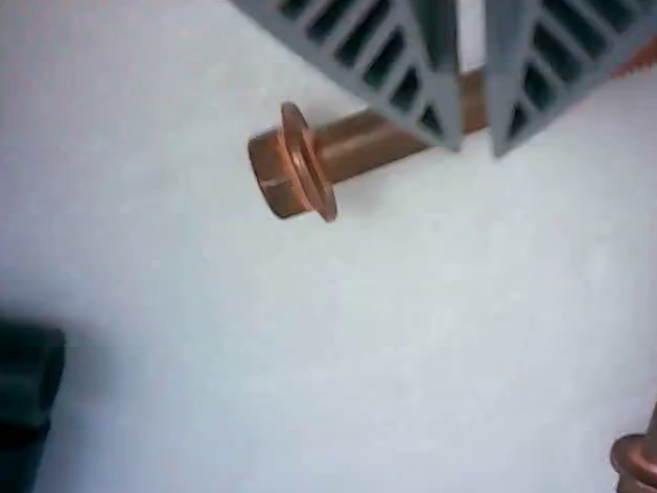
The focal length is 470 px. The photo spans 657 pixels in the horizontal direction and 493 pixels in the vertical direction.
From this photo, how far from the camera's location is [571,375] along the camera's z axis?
168 mm

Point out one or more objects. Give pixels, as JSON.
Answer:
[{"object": "sleeve", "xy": [20, 403]}, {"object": "bolt", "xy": [307, 163]}]

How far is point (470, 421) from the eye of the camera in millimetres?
165

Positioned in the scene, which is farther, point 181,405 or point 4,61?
point 4,61

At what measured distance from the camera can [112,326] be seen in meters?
0.195

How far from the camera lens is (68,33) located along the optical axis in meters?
0.246

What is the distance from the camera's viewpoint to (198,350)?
186mm

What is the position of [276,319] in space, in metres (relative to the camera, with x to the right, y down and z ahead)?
(-0.021, 0.029, 0.189)

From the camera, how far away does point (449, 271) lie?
19.1 cm

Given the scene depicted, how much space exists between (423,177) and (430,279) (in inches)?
2.01

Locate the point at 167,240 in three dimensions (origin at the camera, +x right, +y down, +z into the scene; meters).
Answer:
(-0.072, -0.003, 0.212)

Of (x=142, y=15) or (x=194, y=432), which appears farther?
(x=142, y=15)

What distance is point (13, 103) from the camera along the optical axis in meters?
0.243

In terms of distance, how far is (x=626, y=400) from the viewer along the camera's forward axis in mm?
162

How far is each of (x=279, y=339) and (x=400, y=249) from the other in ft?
0.205

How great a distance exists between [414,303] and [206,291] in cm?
8.6

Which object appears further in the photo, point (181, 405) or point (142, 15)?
point (142, 15)

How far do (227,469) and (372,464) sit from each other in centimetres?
5.1
